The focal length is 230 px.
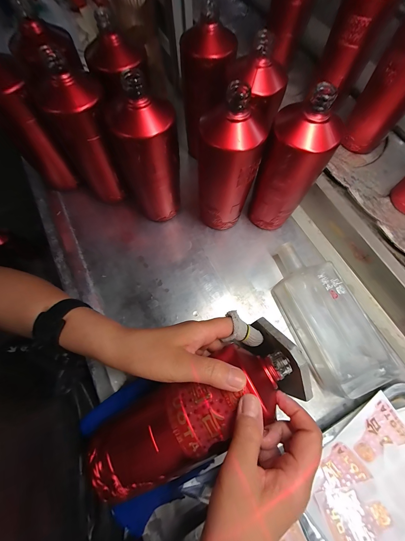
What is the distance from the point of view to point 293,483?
0.546 feet

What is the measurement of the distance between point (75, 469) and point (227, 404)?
0.180 m

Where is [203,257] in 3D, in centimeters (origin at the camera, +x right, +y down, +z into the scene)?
(0.2, -2.3, 39.3)

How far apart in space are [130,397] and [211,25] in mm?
490

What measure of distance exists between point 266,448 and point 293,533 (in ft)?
0.551

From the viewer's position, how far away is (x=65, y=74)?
0.246 meters

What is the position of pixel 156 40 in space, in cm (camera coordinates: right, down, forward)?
(-9.2, -45.9, 45.2)

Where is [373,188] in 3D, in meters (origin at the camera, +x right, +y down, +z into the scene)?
(0.313, -0.151, 0.413)

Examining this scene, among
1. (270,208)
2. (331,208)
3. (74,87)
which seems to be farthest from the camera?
(331,208)

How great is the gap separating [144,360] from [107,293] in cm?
20.2

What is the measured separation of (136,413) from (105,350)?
0.081 meters

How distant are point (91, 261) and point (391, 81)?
1.793 feet

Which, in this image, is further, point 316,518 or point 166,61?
point 166,61

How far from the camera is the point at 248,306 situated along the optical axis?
36.5 centimetres

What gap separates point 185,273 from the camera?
382 mm

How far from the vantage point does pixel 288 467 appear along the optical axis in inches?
6.85

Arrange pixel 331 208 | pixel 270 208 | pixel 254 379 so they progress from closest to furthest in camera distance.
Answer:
pixel 254 379
pixel 270 208
pixel 331 208

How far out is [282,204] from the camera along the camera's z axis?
13.45 inches

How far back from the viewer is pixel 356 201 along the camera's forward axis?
0.399 m

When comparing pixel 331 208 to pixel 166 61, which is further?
pixel 166 61

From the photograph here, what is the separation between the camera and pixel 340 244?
0.413 metres

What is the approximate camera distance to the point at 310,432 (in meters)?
0.190
